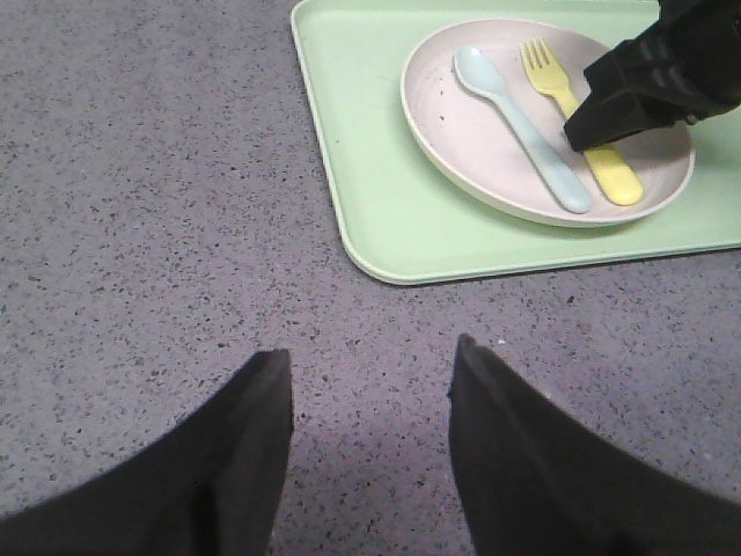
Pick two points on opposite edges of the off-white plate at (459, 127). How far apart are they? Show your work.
Actual span ≈ 19.3 cm
Edges: (401, 83), (692, 166)
Span in pixels = √((692 − 401)² + (166 − 83)²) = 303 px
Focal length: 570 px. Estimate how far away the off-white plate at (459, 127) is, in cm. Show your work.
Distance = focal length × actual span / span in pixels = 570 × 19.3 / 303 = 36.3 cm
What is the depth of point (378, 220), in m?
0.34
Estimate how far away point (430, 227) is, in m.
0.34
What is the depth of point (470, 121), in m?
0.40
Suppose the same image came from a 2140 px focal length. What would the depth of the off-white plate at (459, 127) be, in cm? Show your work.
Distance = focal length × actual span / span in pixels = 2140 × 19.3 / 303 = 136.3 cm
